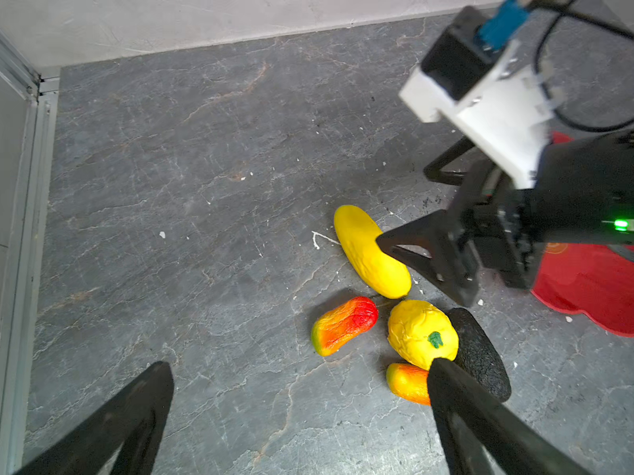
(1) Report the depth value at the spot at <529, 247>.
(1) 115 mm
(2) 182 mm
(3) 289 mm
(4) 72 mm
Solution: (2)
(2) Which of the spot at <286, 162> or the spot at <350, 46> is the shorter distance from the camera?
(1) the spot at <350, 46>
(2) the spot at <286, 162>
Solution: (2)
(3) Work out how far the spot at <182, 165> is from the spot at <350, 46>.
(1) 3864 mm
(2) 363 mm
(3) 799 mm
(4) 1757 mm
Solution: (2)
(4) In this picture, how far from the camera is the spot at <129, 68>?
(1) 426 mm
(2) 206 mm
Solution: (1)
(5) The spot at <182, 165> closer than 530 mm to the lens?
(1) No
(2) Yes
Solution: (2)
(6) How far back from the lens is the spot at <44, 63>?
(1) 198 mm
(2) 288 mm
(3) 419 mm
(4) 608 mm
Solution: (3)
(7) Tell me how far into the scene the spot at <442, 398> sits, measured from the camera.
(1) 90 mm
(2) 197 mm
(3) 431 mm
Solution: (1)
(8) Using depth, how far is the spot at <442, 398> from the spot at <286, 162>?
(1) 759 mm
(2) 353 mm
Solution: (2)
